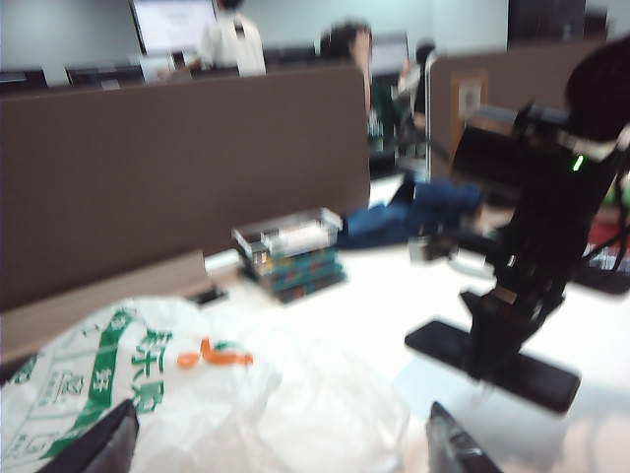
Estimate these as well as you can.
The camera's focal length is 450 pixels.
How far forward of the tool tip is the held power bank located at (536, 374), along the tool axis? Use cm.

21.2

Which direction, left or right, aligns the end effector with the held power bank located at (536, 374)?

right

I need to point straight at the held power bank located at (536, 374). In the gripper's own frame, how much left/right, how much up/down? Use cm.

18.7 to the right, then 20.5 down

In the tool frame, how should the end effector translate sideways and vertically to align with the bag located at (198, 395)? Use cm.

7.9 to the left, then 16.7 down

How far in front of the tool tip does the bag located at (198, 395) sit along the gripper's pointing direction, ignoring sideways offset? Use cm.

15.4

